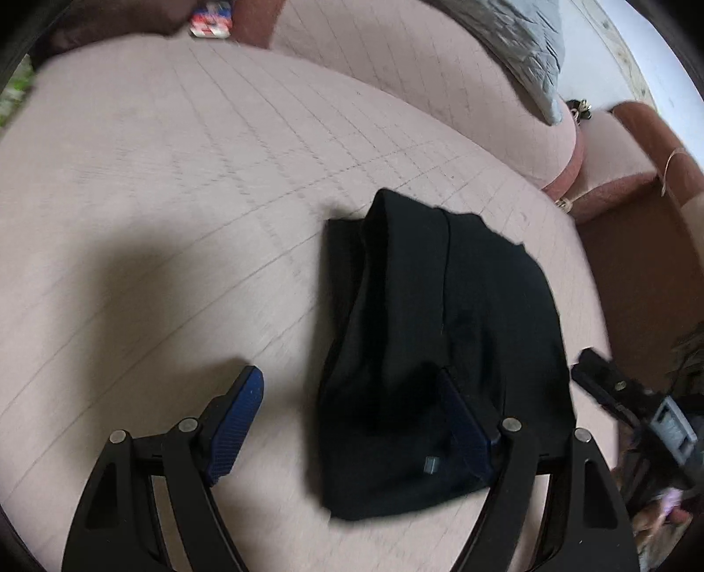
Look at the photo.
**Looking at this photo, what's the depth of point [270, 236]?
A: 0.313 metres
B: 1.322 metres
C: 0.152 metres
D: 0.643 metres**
C

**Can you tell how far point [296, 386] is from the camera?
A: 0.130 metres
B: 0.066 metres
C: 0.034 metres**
A

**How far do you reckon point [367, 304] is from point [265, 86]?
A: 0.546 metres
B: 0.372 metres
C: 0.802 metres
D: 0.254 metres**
D

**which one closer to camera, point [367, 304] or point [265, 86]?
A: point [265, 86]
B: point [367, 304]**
B

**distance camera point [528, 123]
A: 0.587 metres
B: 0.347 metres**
B

